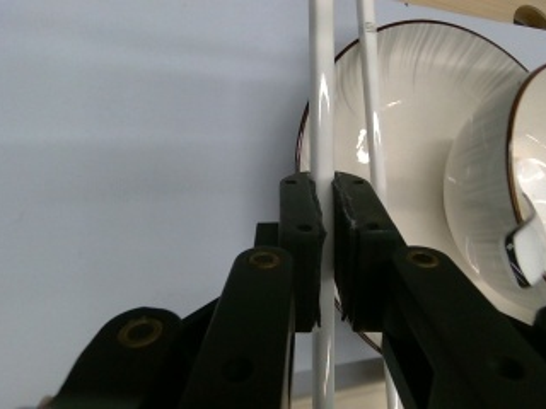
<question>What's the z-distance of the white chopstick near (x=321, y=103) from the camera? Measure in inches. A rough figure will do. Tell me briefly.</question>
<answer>The estimated depth of the white chopstick near (x=321, y=103) from the camera is 4 in.</answer>
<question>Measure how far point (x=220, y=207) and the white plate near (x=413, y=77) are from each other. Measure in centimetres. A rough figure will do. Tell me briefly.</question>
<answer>As the crow flies, point (x=220, y=207) to the white plate near (x=413, y=77) is 13 cm.</answer>
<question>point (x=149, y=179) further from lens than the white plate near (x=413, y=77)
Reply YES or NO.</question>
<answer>NO</answer>
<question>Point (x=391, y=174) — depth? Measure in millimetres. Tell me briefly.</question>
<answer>Point (x=391, y=174) sits 194 mm from the camera.</answer>
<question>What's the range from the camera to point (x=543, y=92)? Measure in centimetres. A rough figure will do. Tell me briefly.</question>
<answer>From the lens, point (x=543, y=92) is about 16 cm away.</answer>
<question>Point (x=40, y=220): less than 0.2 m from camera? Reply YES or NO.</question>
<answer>YES</answer>
